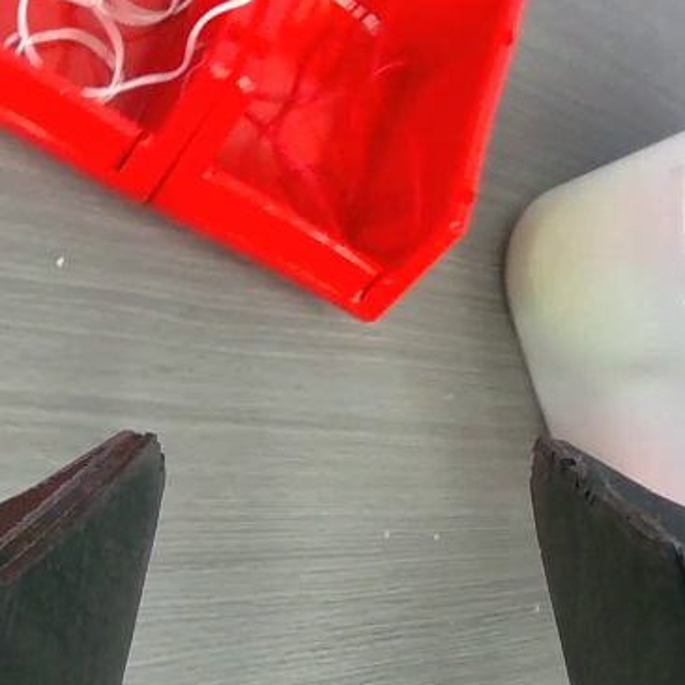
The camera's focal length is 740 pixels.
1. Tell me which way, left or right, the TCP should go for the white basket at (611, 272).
Hmm, right.
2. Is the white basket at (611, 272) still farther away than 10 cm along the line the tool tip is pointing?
yes
